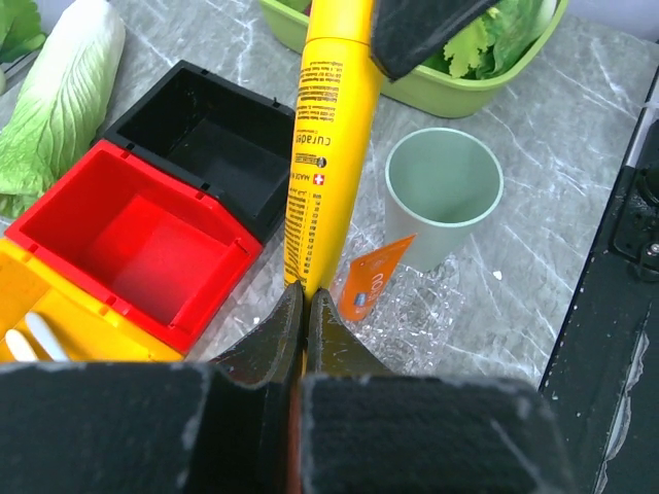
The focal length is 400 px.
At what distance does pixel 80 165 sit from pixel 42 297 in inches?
5.40

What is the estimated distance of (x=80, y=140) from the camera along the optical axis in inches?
16.78

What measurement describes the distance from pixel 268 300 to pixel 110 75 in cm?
34.0

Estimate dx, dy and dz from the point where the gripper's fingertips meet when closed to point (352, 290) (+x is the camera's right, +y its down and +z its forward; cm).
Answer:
(2.4, 1.2, 14.5)

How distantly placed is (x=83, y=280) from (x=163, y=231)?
0.377 feet

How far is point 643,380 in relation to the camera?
1.176 feet

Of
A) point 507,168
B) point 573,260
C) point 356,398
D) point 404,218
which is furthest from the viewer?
point 507,168

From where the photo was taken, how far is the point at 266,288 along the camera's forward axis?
401 millimetres

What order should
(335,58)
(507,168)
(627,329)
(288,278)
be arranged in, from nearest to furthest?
(335,58)
(288,278)
(627,329)
(507,168)

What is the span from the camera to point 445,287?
40.0cm

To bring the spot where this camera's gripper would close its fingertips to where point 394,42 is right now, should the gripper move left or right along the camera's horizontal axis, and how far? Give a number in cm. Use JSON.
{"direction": "right", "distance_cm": 2.5}

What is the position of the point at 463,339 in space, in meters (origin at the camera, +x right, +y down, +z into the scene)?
(0.128, 0.084, 0.379)

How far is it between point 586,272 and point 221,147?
1.362 feet

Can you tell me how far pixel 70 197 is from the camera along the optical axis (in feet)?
1.225

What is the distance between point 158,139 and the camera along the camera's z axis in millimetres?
450

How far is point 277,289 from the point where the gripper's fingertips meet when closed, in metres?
0.257

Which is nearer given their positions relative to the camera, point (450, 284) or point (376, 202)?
point (450, 284)

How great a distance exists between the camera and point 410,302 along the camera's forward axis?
0.394 m

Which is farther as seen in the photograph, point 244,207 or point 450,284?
point 244,207

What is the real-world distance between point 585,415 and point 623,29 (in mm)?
562

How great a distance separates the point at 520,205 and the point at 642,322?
0.159 metres

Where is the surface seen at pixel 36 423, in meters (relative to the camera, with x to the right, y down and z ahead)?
(-0.023, 0.014, 0.031)

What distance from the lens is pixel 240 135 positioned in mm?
464

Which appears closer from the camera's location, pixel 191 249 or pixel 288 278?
pixel 288 278

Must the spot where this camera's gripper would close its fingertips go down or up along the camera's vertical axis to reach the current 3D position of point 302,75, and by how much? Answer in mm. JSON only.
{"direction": "up", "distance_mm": 77}

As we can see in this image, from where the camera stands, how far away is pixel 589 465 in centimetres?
33.3

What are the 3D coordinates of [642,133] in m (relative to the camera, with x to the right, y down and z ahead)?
(0.375, -0.139, 0.476)
